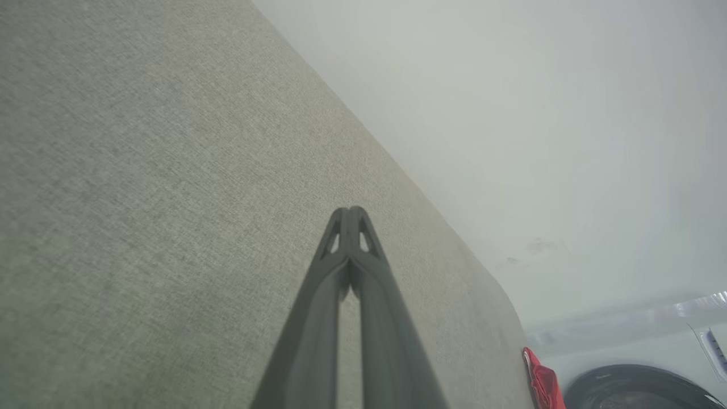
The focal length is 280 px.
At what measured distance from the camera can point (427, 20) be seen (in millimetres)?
522

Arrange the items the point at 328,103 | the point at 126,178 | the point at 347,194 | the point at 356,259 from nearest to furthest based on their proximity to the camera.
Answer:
the point at 356,259
the point at 126,178
the point at 347,194
the point at 328,103

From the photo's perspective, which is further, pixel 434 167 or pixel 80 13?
pixel 434 167

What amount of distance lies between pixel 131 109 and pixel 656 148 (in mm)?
916

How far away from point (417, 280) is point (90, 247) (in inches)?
11.00

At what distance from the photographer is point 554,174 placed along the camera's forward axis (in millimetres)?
678

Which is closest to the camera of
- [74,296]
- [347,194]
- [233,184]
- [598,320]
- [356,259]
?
[356,259]

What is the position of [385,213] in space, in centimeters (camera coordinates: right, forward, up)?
(2.6, 33.1, -2.2)

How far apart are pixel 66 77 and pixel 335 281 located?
0.19 m

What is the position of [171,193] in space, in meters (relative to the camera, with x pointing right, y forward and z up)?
(-0.114, 0.161, 0.001)

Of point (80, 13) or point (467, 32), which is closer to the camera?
point (80, 13)

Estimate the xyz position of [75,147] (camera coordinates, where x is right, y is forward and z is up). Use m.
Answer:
(-0.148, 0.135, 0.024)

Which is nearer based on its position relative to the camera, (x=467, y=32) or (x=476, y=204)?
(x=467, y=32)

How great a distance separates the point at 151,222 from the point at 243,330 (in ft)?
0.26

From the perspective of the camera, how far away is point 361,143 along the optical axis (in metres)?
0.38

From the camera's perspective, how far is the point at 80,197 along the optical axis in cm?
12.9

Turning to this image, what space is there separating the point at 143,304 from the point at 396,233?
24.5 centimetres

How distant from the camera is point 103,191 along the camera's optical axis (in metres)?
0.14

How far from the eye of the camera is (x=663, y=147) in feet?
1.95

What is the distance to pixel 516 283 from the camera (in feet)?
3.11

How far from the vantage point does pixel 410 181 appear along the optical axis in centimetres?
44.5

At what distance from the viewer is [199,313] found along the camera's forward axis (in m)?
0.15

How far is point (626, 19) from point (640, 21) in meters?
0.03
